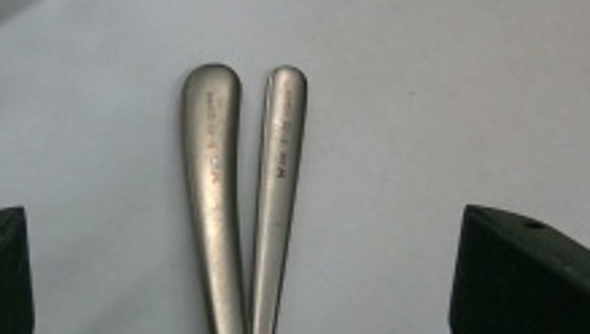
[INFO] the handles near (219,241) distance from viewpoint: 16 centimeters
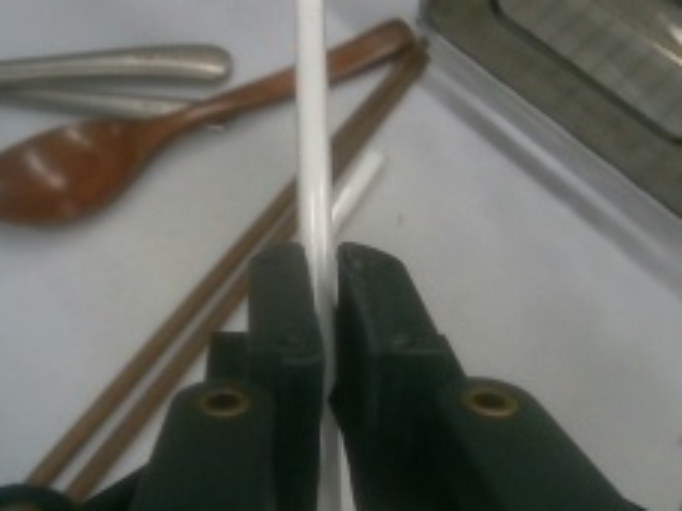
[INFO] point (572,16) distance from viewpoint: 21 centimeters
